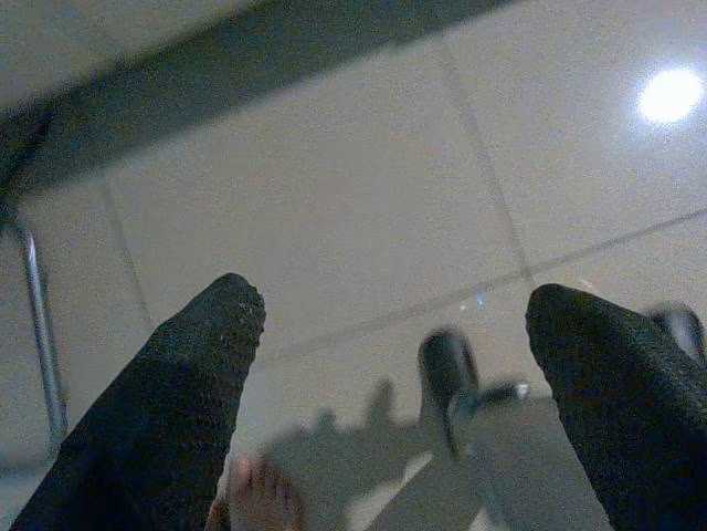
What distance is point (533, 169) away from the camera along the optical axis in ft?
2.074

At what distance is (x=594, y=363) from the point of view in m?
0.077

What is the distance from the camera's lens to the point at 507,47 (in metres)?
0.641

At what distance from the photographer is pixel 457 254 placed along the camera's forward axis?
64.0 centimetres

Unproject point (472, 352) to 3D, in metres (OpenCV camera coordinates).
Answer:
(0.161, 0.117, 0.625)

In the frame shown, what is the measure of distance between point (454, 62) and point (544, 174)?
8.21 inches

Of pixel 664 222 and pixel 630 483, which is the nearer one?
pixel 630 483

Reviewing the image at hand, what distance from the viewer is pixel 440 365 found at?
60.8cm

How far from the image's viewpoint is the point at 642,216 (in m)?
0.606

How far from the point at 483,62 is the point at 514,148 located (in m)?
0.135

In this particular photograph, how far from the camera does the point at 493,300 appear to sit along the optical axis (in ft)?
2.050

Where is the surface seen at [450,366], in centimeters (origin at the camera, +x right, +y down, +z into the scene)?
(12.5, 13.2, 60.3)

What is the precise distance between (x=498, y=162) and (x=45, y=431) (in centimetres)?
81.4

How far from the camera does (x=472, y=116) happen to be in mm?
645

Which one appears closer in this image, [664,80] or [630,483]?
[630,483]

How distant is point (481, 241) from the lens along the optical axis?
638 millimetres

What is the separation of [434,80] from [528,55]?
13.7cm

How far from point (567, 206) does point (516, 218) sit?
0.071 m

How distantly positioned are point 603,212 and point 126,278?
0.733 meters

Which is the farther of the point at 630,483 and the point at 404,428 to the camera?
the point at 404,428

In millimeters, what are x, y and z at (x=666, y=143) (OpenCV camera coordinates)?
(426, -173, 611)
